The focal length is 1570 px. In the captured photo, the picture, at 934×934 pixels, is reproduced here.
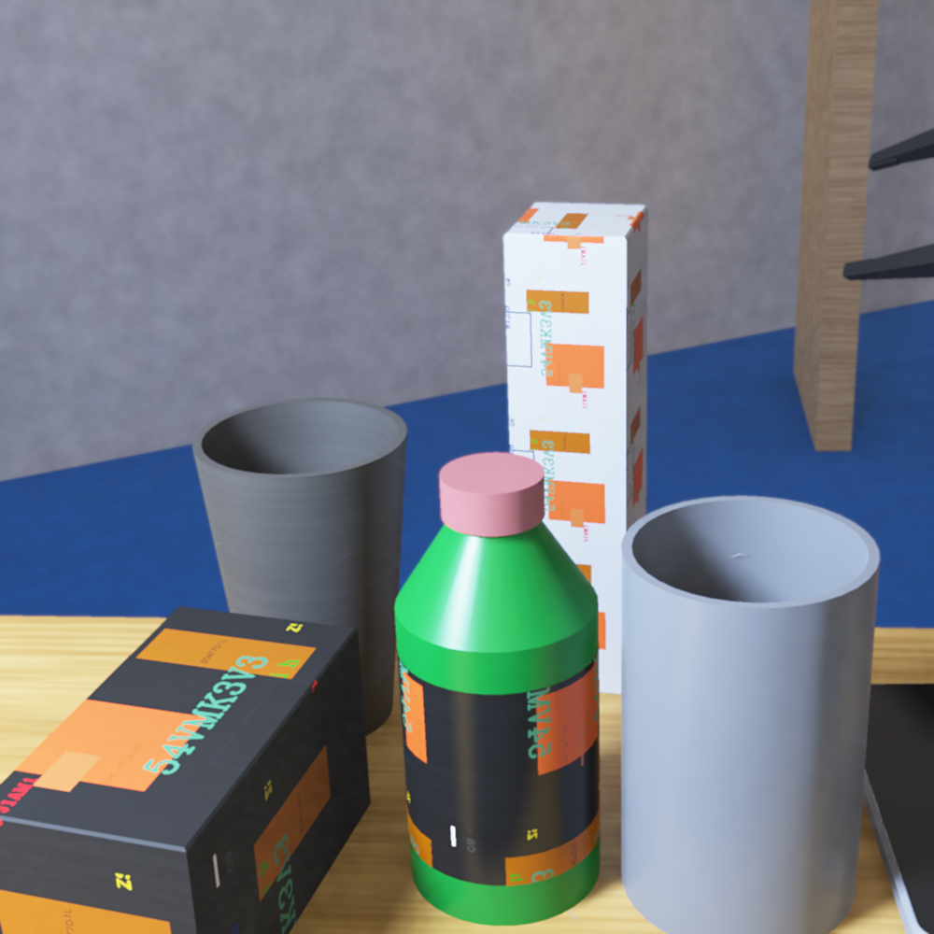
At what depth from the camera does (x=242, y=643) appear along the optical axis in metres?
0.500

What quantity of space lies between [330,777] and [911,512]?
7.819 ft

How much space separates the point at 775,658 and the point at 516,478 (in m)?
0.087

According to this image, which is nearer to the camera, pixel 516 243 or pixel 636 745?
pixel 636 745

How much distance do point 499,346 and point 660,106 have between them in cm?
61.3

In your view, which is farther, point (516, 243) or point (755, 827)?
point (516, 243)

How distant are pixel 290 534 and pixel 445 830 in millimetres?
116

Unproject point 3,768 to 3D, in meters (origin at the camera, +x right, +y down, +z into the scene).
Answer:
(-0.166, 0.108, 0.564)

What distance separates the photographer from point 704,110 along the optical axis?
339.4cm

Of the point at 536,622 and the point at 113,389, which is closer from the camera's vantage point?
the point at 536,622

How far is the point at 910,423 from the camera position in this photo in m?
3.112

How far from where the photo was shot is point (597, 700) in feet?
1.536

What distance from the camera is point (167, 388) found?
10.160ft

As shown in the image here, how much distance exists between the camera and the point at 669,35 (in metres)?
3.296

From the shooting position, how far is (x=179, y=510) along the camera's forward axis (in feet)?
9.384

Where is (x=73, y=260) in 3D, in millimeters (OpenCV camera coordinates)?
(-734, -386, 2932)

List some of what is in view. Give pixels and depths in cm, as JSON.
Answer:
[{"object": "mug", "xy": [744, 714], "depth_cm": 42.8}, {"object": "cup", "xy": [312, 521], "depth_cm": 52.3}]

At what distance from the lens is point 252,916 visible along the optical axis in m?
0.446
